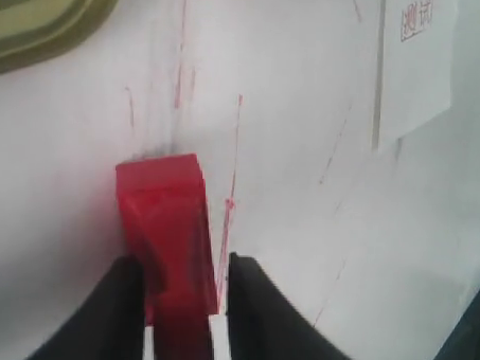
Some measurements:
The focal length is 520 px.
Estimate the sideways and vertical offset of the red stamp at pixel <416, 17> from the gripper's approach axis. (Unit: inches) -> right by 4.7 in, up by 1.7 in
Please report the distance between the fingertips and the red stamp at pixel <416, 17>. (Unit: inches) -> 8.5 in
